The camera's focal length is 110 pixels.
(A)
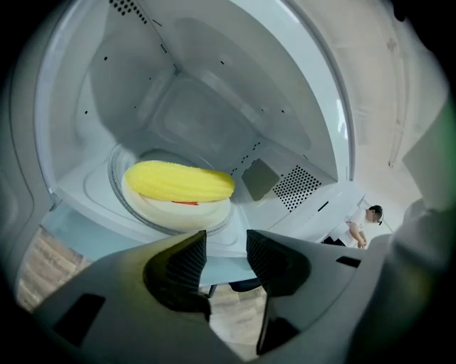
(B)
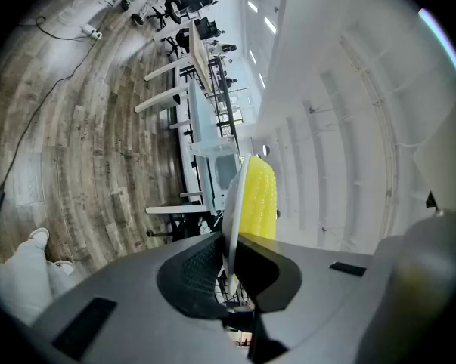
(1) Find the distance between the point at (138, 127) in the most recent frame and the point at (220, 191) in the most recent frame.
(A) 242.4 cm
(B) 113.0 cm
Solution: B
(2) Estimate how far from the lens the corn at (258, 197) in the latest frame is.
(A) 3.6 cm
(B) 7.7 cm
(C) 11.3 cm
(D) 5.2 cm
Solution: C
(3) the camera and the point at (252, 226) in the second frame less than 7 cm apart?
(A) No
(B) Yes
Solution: A
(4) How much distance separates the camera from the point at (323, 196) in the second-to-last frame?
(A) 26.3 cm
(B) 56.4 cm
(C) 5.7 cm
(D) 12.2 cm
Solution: D
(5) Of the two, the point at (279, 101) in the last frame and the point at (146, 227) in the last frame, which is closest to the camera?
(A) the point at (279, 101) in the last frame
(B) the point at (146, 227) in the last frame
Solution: B
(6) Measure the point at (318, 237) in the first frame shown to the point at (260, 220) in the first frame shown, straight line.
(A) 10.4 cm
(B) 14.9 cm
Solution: A
